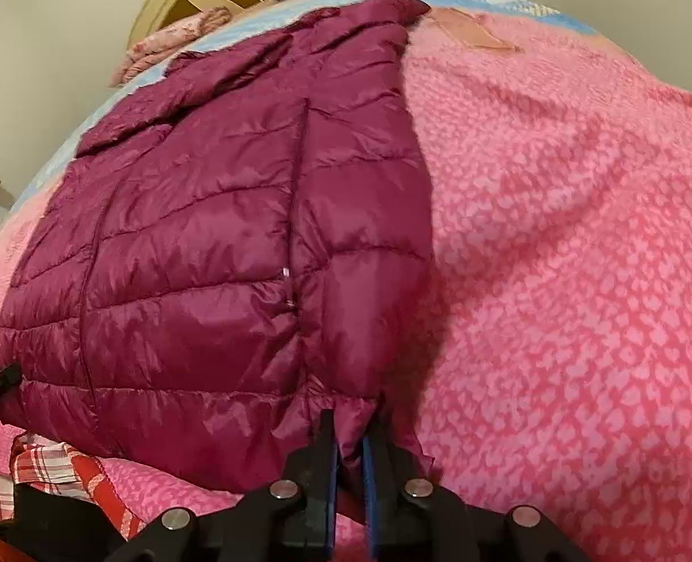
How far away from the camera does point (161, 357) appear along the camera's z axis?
0.474 ft

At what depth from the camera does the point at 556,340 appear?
0.091m

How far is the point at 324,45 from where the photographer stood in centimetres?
25.5

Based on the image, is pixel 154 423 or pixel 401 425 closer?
pixel 401 425

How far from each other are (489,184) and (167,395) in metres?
0.171

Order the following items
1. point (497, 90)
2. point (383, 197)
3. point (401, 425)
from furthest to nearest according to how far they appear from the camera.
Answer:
point (497, 90)
point (383, 197)
point (401, 425)

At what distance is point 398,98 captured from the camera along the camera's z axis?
171 millimetres

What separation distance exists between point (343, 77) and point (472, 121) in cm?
9.1

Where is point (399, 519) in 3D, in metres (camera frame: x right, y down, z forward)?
(0.012, 0.051, 0.063)

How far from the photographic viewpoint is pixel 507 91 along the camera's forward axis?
153 millimetres

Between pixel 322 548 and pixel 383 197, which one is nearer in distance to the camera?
pixel 322 548

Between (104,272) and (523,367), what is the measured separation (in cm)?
21.3

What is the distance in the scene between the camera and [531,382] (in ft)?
0.294

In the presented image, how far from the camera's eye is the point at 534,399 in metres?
0.086

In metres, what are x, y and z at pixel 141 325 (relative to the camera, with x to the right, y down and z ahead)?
(-0.101, 0.019, 0.151)

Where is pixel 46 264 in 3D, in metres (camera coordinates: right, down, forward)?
(-0.247, -0.025, 0.214)

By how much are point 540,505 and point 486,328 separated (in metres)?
0.062

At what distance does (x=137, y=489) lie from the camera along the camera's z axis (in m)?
0.134

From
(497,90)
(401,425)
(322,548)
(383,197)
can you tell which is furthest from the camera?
(497,90)

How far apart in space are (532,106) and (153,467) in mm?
271

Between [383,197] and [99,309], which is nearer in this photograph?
[383,197]

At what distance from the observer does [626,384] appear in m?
0.067

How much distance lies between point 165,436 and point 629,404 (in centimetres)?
18.5
